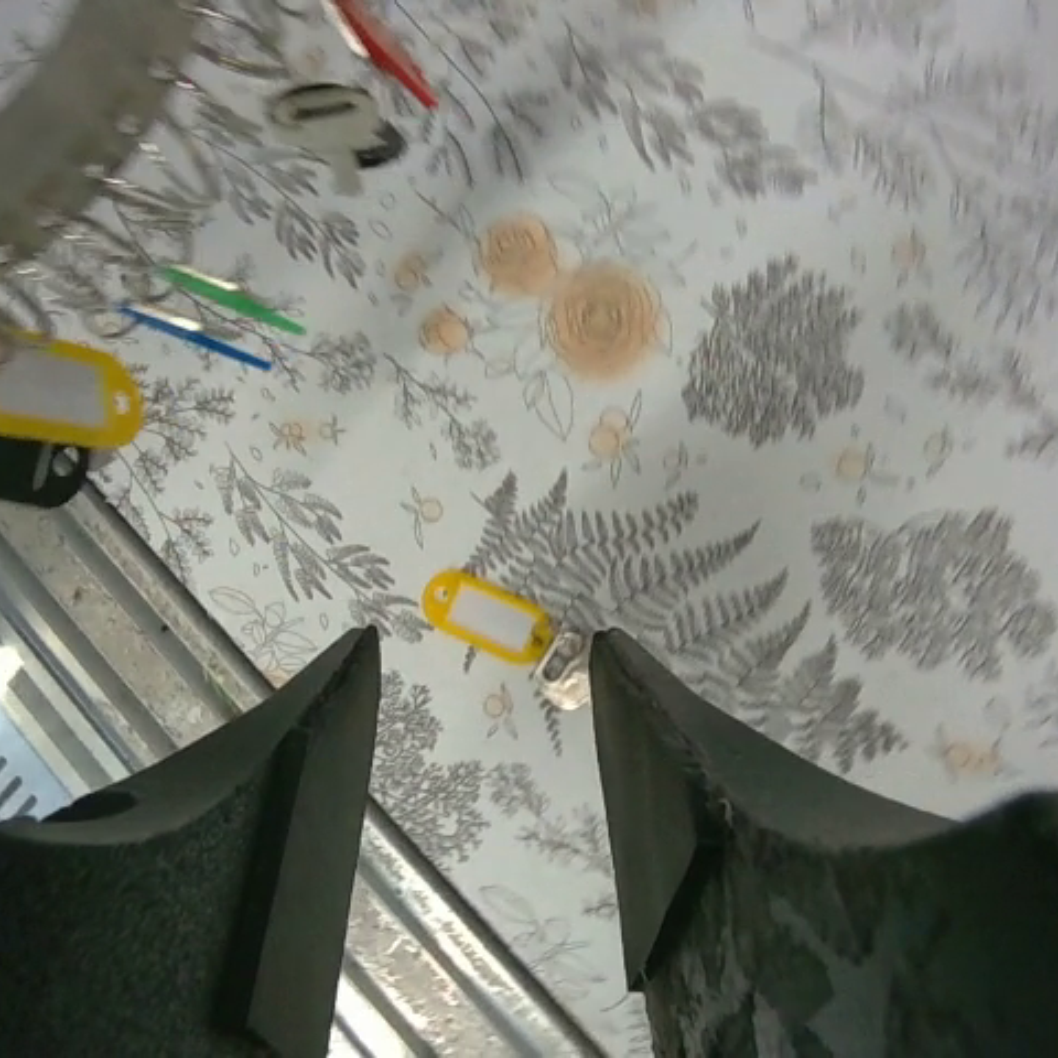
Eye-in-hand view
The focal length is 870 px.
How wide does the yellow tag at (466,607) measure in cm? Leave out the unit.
2.2

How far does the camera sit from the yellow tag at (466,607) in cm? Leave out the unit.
30.6

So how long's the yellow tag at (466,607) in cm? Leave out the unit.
4.9

